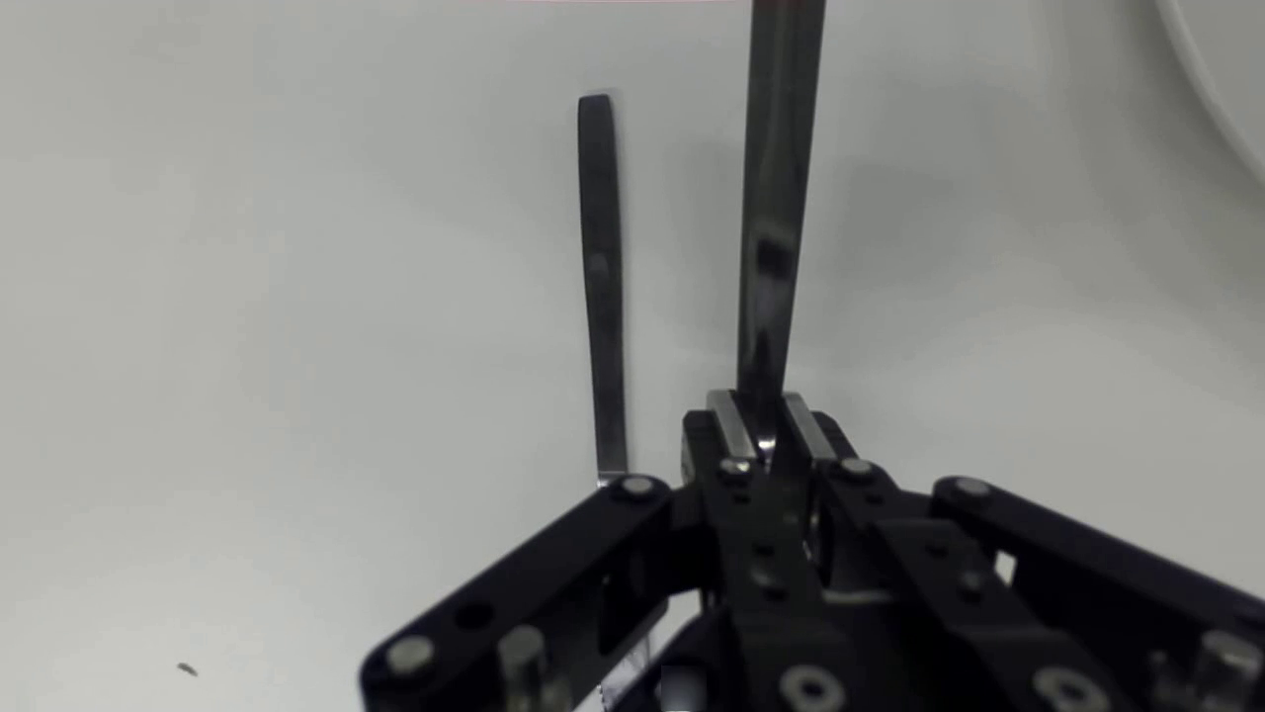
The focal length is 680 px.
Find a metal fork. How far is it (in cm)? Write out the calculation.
Location: (775, 199)
Edge pixels: (742, 227), (802, 230)
Apparent span = √((802 − 742)² + (230 − 227)²) = 60 px
Real span ≈ 1.4 cm
Distance = focal length × real span ÷ apparent span = 680 × 1.4 ÷ 60 = 15.9 cm
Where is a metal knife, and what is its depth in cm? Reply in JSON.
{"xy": [604, 278], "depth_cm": 20.0}
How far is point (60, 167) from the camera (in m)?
0.229
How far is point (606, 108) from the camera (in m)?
0.196
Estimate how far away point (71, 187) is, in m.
0.229
